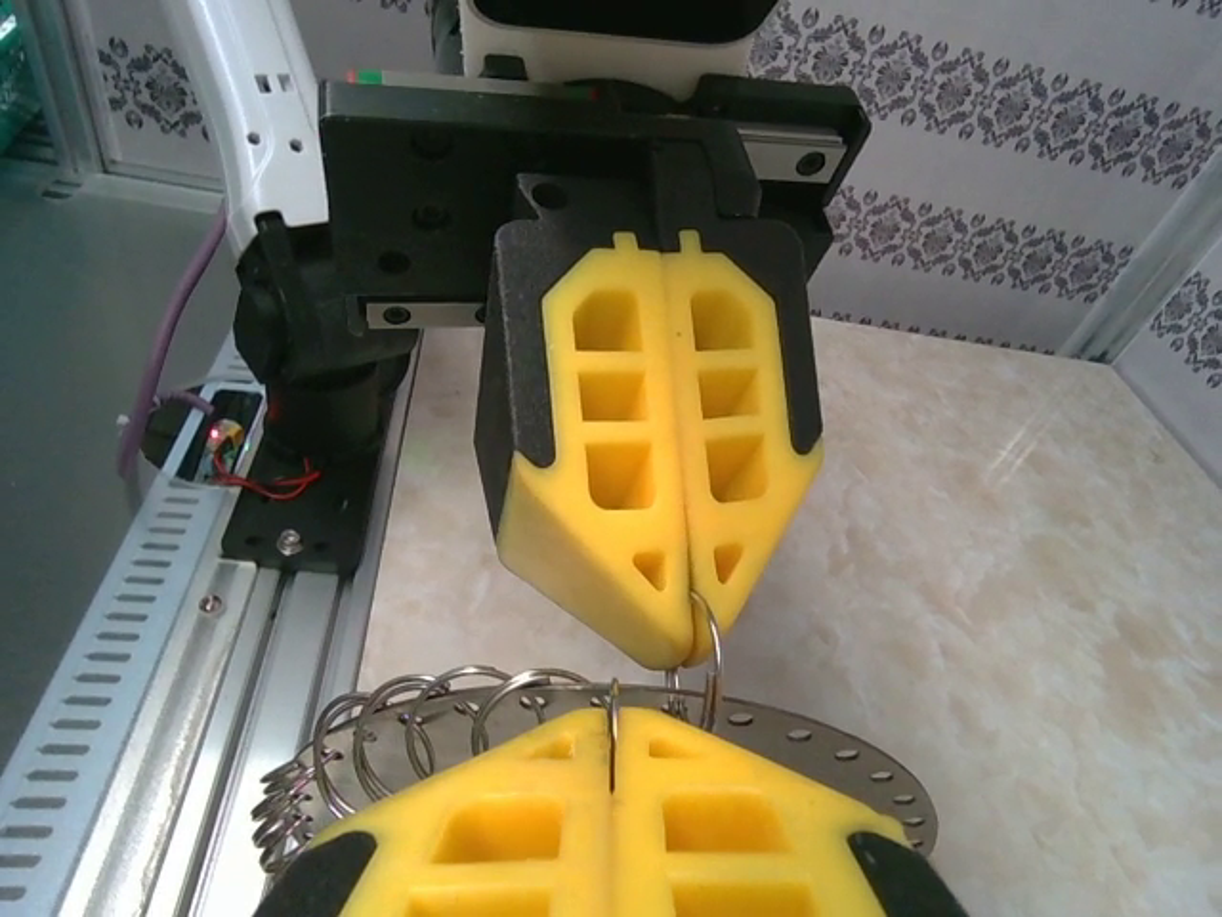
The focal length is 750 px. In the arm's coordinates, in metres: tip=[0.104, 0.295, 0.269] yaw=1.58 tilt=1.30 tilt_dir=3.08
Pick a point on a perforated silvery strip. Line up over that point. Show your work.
Perforated silvery strip: pixel (58, 774)
Where the gripper would land: below the image
Offset right in the image ≈ -0.176 m
Offset up in the image ≈ 0.100 m
Image right, in the arm's axes = (cos(yaw), sin(yaw)) = (cos(1.58), sin(1.58)) = (-0.009, 1.000)
Image up, in the arm's axes = (-sin(yaw), cos(yaw)) = (-1.000, -0.009)
Move = offset right × image right + offset up × image up = -0.176 × (-0.009, 1.000) + 0.100 × (-1.000, -0.009) = (-0.098, -0.177) m
Goal = tip + move = (0.104, 0.295) + (-0.098, -0.177) = (0.006, 0.118) m
Distance to move = √((-0.098)² + (-0.177)²) = 0.202 m
Lined up before moving (within 0.02 m)? 0.202 ≥ 0.02, so no
